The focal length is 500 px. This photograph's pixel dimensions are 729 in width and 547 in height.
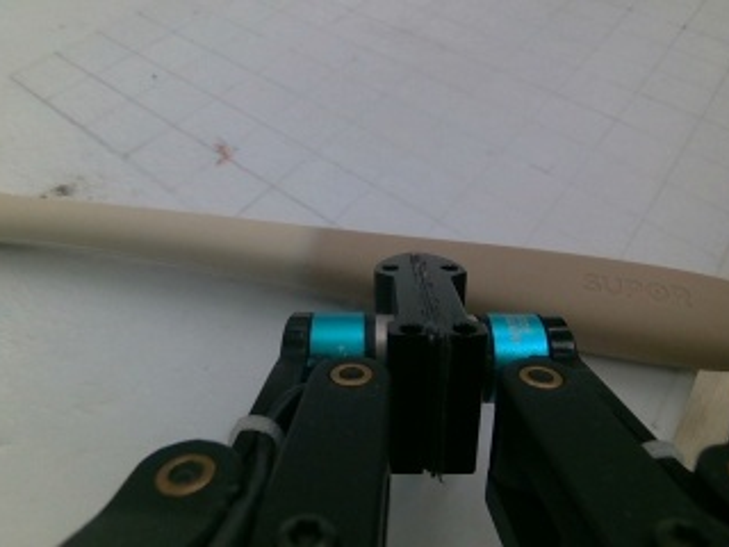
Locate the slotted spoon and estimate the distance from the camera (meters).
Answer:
(340, 258), 0.104 meters

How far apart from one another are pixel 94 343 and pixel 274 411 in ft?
0.253

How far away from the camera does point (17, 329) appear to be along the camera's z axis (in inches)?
4.89

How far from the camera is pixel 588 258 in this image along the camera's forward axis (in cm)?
10.4

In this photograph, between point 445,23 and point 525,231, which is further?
point 445,23

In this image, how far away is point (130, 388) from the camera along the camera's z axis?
116mm

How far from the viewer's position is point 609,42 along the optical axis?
201mm

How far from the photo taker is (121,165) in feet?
0.519

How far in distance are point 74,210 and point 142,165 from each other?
33 millimetres

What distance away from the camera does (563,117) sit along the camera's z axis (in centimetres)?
17.3

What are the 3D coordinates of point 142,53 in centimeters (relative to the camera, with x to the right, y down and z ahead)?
(-8.8, -8.7, 19.5)

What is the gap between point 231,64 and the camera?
0.190 meters

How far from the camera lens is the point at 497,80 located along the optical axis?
185 millimetres

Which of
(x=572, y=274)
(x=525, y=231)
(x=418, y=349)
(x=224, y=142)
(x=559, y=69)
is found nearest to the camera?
(x=418, y=349)

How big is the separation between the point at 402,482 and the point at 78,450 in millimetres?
71

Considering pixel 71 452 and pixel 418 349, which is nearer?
pixel 418 349

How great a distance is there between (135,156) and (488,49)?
0.459ft

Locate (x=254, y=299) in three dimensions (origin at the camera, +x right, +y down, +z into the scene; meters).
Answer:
(-0.029, 0.007, 0.129)
